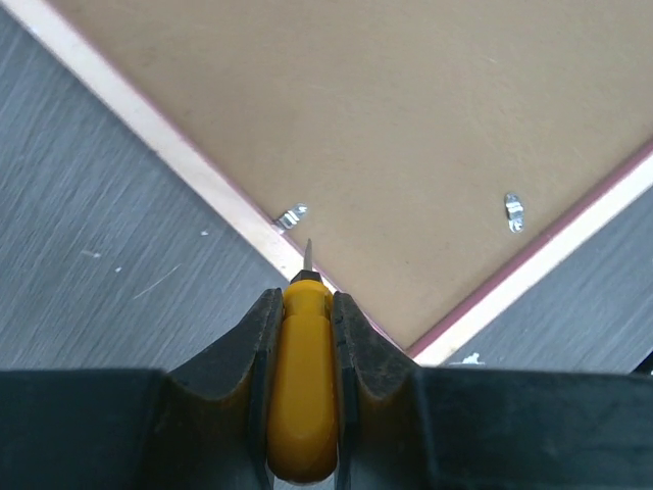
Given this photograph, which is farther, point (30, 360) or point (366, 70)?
point (30, 360)

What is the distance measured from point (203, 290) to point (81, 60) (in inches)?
5.45

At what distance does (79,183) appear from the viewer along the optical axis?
0.794 feet

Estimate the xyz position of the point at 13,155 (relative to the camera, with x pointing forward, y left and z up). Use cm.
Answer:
(23.5, 17.2, 4.9)

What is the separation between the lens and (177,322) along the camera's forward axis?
26.8 cm

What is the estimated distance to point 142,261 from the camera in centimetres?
25.6

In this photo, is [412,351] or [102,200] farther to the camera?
[412,351]

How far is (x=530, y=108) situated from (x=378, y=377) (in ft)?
0.722

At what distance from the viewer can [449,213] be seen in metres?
0.258

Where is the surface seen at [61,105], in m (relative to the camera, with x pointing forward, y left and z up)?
(0.229, 0.141, 0.074)

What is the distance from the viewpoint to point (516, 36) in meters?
0.235

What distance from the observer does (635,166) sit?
0.257 m

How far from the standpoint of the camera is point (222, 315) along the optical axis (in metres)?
0.269

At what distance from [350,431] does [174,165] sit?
0.203 m

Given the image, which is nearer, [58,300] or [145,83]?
[145,83]

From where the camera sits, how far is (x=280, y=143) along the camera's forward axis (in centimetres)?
24.0

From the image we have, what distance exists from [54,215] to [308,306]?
0.194 meters
